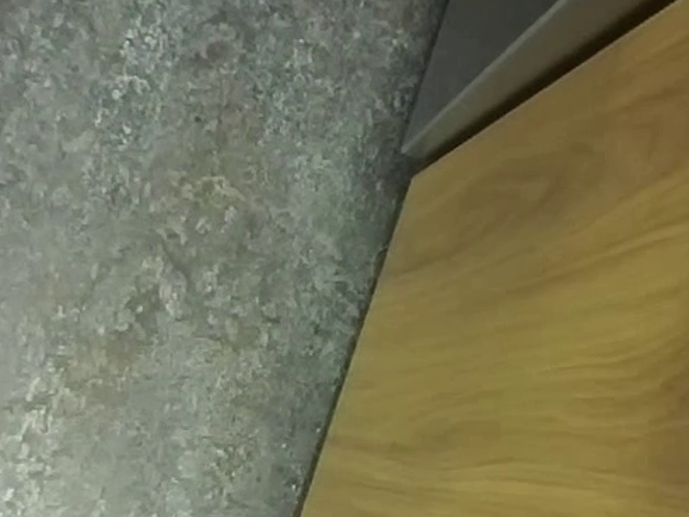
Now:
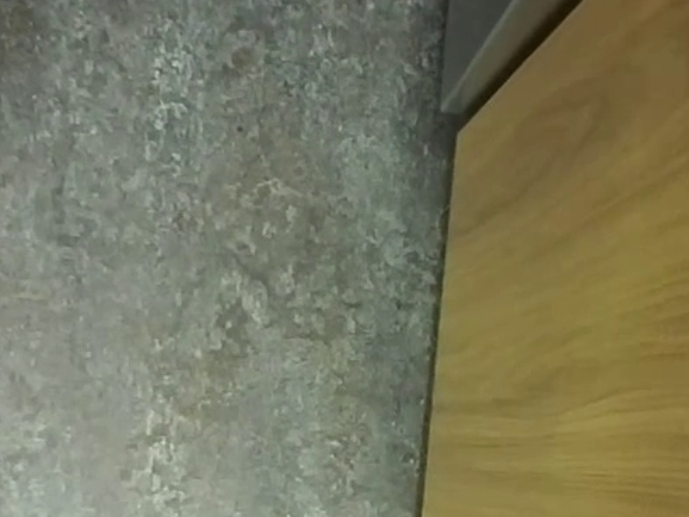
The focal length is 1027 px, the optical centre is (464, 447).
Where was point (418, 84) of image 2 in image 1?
[385, 121]
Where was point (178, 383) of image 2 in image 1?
[72, 355]
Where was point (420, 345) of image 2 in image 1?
[329, 374]
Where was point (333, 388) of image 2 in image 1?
[231, 397]
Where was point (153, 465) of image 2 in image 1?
[25, 433]
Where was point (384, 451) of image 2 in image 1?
[268, 471]
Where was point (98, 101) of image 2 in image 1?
[60, 56]
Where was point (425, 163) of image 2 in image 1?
[374, 198]
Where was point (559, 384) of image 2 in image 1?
[456, 441]
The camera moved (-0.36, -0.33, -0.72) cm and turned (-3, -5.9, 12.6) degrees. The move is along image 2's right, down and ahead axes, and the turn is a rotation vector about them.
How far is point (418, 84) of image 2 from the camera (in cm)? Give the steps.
Same point in image 1: (385, 121)
Lens distortion: small
Without the rotation = (385, 121) rotated by (3, 5.9, -12.6) degrees = (414, 77)
Parallax in y = 77 - 84 = -7 px, too small to triangulate
Estimated depth ≈ 86.6 cm
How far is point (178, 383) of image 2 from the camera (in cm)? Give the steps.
Same point in image 1: (72, 355)
Lens distortion: small
Without the rotation = (72, 355) rotated by (3, 5.9, -12.6) degrees = (171, 379)
Parallax in x = 171 - 178 = -7 px, too small to triangulate
Estimated depth ≈ 82.6 cm
